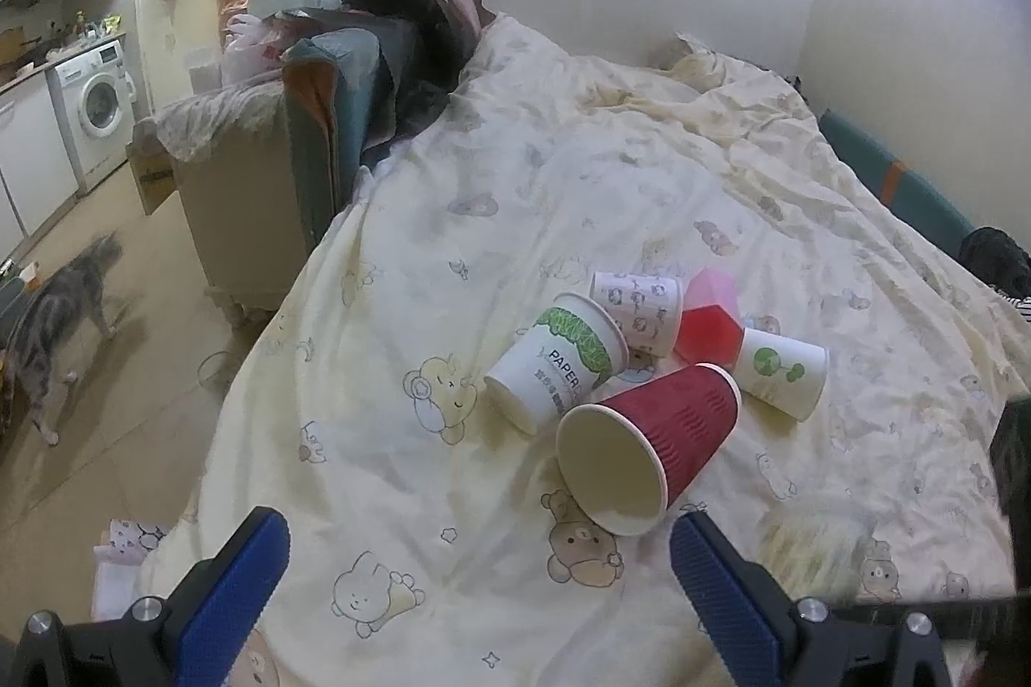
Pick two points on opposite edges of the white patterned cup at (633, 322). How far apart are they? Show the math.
Physical size ≈ 6.6 cm
Edges: (631, 355), (637, 275)
Size in the image = √((637 − 631)² + (355 − 275)²) = 80 px
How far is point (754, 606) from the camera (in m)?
0.066
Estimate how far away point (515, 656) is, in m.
0.203
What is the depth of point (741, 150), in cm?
82.0
